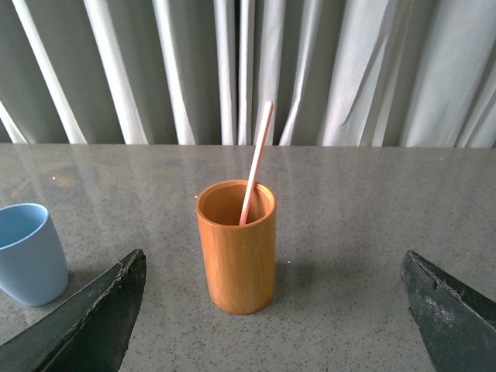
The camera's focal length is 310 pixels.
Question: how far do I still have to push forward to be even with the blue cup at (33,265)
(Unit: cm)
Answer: 16 cm

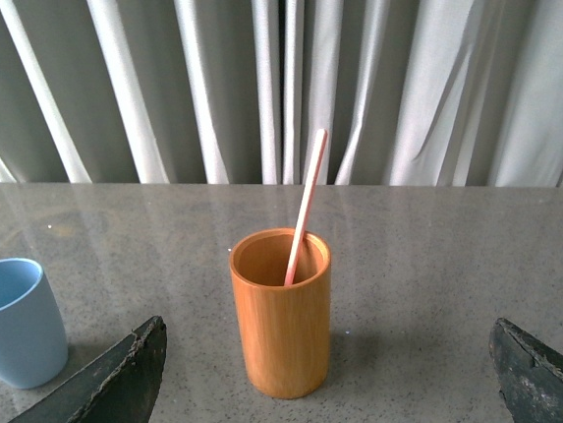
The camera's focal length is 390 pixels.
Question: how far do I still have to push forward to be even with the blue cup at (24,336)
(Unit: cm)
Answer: 16 cm

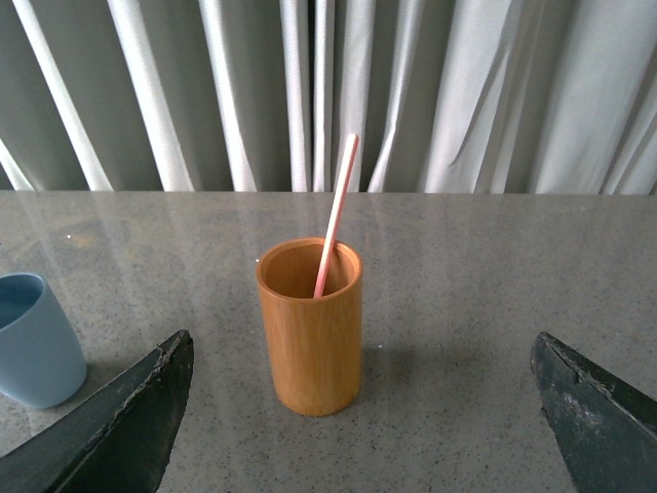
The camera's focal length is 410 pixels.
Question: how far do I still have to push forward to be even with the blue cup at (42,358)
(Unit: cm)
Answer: 16 cm

